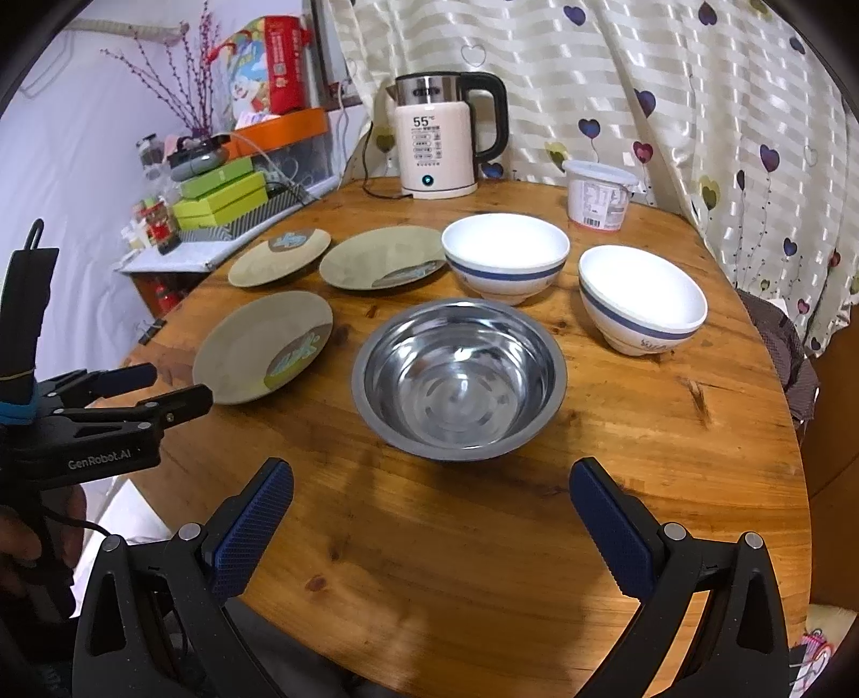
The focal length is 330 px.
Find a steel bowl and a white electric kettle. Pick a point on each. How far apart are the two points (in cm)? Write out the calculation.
Steel bowl: pixel (457, 379), depth: about 23.4 cm
White electric kettle: pixel (434, 117), depth: about 42.4 cm
Gap in the image plane: about 41.0 cm
Depth gap = 42.4 - 23.4 = 19.0 cm
Straight-line distance = sqrt(gap in the image plane^2 + depth gap^2) = sqrt(41.0^2 + 19.0^2) = 45.2 cm
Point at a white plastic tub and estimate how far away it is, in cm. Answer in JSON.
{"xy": [597, 190], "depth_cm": 36.0}
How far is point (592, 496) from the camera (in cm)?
8.5
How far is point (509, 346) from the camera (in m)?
0.23
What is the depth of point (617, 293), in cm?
24.4
